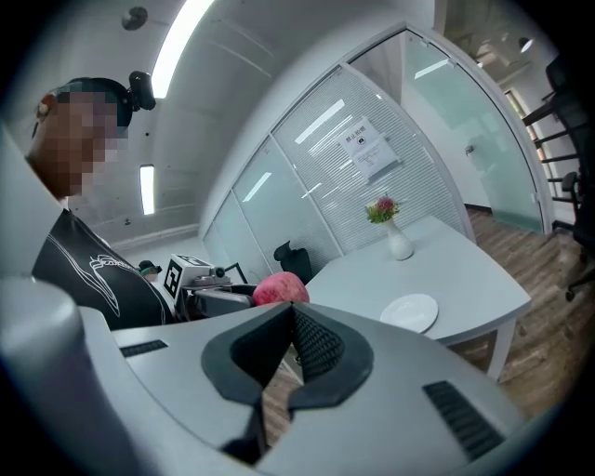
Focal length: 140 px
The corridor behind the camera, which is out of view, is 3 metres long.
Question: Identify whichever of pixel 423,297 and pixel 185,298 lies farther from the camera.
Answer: Pixel 423,297 is further.

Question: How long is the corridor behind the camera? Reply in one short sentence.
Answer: The corridor behind the camera is 3 metres long.

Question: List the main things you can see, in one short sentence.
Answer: I can see a person, a gripper, a round pinkish-red object, a table, a vase of flowers, a plate, glass partitions and ceiling lights.

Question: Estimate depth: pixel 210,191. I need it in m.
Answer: 2.579 m.

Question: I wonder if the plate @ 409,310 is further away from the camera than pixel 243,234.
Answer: no

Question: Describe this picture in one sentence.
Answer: A fisheye view over a gripper's dark jaws shows a person in a black top beside a white table in an office with glass partitions.

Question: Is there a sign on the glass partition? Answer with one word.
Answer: Yes

